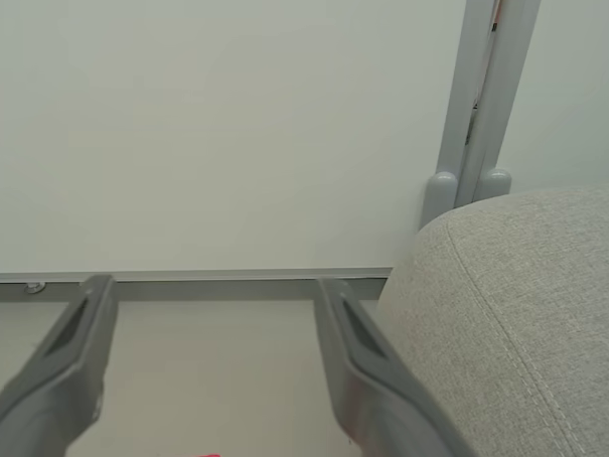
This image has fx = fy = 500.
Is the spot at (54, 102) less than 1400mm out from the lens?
yes
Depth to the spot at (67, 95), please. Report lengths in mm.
641mm
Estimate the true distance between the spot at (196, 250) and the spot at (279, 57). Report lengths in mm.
307mm
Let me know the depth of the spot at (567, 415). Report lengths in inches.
10.7in
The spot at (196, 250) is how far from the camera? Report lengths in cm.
77.4cm
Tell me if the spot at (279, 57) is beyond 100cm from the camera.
no
